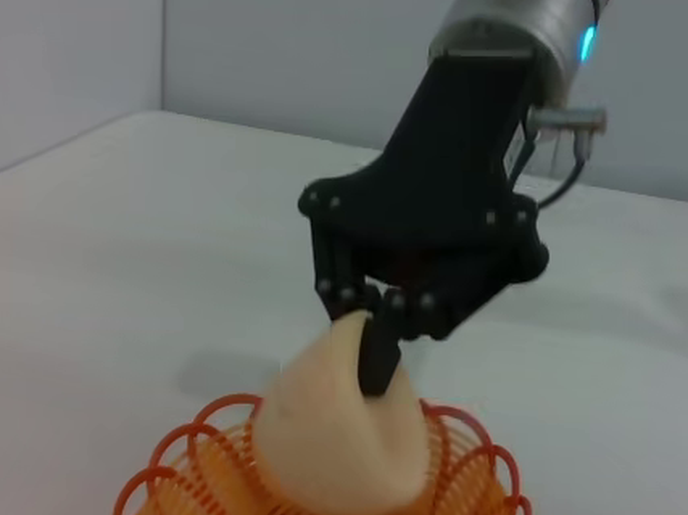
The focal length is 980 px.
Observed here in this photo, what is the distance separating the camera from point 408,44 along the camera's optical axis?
0.935m

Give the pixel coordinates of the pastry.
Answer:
(337,430)

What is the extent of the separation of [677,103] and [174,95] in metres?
0.489

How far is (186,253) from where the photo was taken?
26.77 inches

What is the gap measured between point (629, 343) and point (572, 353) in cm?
4.9

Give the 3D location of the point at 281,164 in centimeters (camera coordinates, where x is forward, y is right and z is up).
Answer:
(88.9, -5.6, 8.3)

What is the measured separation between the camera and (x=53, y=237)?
2.232 ft

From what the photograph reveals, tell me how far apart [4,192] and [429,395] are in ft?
1.247

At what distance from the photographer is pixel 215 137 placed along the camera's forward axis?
0.943 metres

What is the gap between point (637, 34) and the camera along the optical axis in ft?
2.902

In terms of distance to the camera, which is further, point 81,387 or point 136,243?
point 136,243

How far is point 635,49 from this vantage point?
889 mm

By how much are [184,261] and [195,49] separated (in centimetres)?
38.4

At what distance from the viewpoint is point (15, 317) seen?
1.866ft

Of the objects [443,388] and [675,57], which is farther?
[675,57]

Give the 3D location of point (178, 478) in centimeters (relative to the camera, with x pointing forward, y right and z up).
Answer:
(37.0, -6.2, -8.4)

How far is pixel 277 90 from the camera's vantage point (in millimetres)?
984
